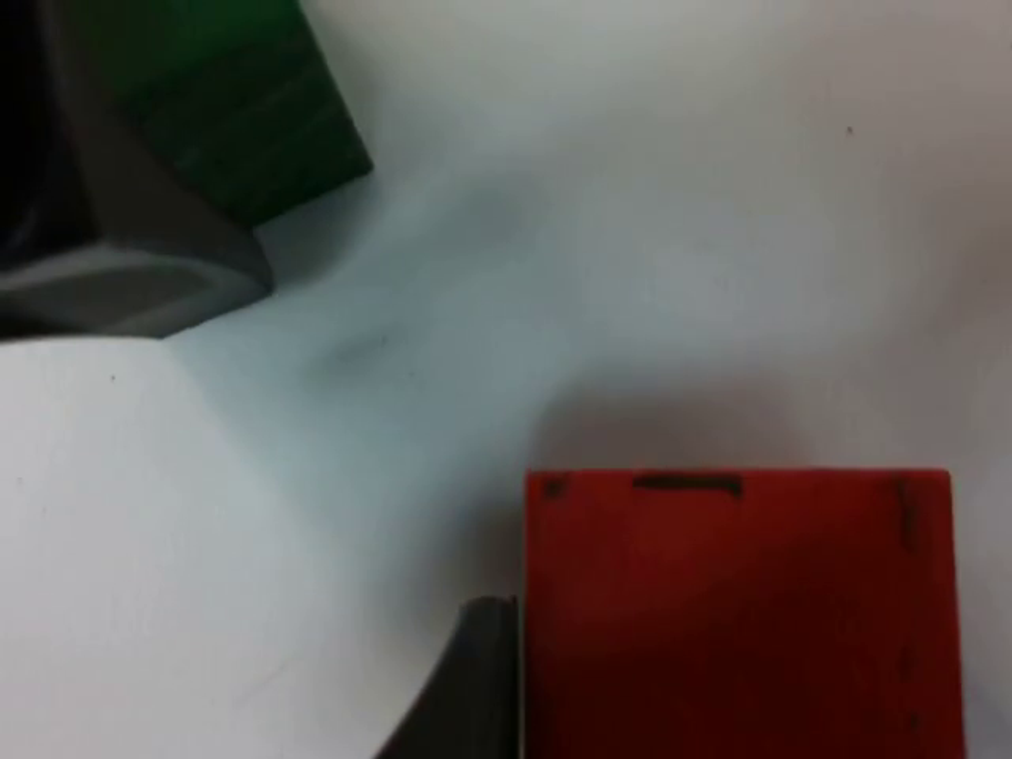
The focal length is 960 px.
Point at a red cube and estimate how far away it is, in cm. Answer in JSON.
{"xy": [737, 617], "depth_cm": 10.1}
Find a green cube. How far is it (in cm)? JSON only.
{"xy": [239, 113], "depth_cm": 12.6}
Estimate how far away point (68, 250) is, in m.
0.066
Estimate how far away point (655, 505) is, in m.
0.102
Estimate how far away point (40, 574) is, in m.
0.156
